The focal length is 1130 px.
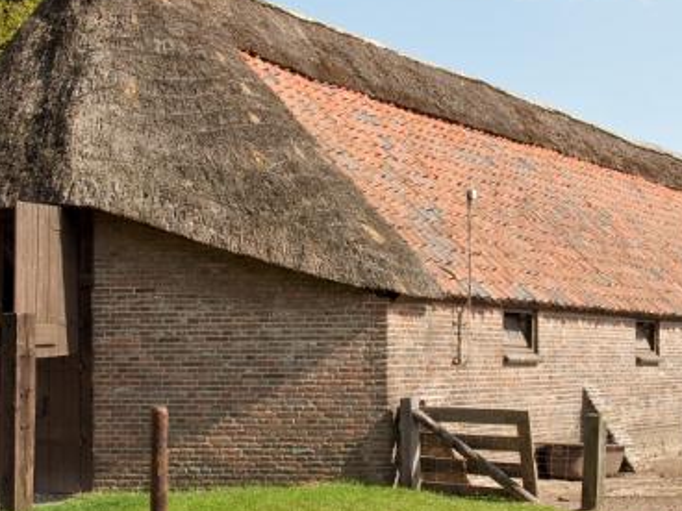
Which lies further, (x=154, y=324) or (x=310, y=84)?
(x=310, y=84)

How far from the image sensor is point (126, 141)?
13.8m

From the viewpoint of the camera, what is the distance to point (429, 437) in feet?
43.2

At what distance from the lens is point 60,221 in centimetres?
1326

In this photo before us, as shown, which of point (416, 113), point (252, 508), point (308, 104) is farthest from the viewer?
point (416, 113)

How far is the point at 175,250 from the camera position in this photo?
44.1 feet

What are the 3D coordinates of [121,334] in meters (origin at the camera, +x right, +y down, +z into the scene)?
(-2.60, 0.93, 13.40)

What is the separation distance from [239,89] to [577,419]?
23.5ft

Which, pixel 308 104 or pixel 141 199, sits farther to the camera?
pixel 308 104

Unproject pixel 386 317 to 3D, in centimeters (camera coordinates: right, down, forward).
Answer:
(53, 73, 1324)

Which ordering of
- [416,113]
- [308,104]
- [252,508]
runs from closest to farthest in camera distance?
[252,508] → [308,104] → [416,113]

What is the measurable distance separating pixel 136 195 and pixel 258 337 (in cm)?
220

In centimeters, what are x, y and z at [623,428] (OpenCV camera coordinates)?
(463, 284, 1838)

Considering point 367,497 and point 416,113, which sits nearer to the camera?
point 367,497

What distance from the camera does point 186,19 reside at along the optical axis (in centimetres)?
1615

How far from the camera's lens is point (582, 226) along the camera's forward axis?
2085cm

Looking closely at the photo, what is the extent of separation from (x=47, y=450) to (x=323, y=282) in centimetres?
393

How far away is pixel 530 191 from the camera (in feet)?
68.0

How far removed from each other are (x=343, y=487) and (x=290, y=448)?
2.93 ft

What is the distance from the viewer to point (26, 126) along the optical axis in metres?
14.2

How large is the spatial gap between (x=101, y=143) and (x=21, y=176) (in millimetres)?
1021

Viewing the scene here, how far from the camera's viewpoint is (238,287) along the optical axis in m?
13.3

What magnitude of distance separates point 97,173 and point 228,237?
1.79 metres
